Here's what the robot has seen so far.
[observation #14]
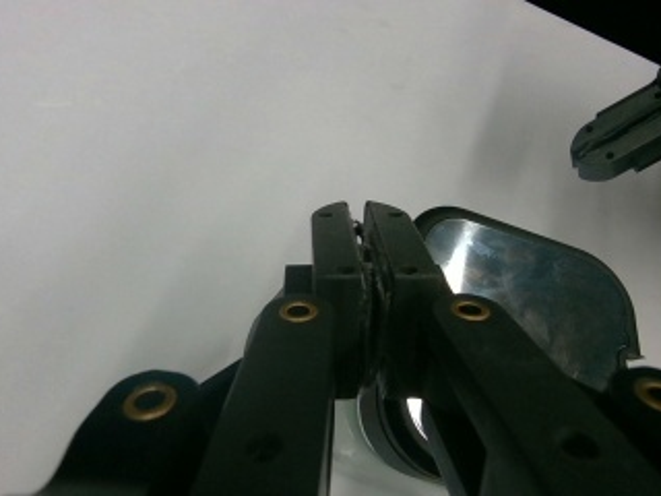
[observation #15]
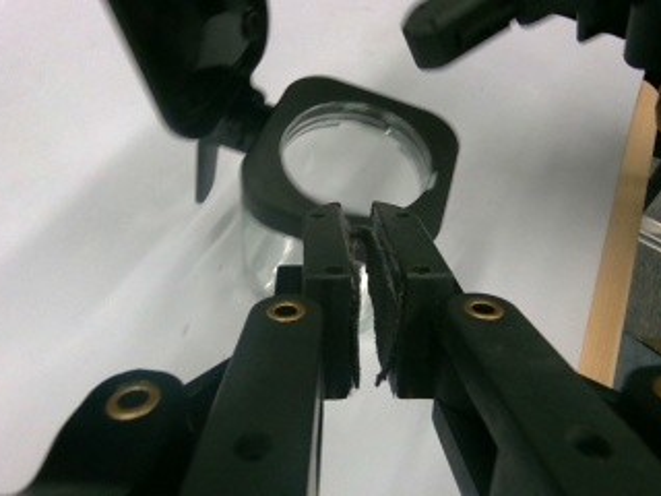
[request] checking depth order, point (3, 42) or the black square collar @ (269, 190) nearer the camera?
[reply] black square collar @ (269, 190)
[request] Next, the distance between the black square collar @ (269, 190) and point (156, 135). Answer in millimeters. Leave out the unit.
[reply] 145
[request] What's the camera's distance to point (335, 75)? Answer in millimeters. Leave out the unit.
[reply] 316
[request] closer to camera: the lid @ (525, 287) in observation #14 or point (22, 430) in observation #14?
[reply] lid @ (525, 287) in observation #14
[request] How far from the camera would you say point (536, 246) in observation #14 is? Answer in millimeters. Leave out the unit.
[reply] 126
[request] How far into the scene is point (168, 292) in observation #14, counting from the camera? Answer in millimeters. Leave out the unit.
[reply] 187
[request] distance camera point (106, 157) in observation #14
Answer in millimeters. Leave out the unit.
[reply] 206
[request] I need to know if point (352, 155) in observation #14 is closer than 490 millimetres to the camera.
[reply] yes
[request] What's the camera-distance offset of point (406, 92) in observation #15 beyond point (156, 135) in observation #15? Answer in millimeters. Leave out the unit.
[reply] 54
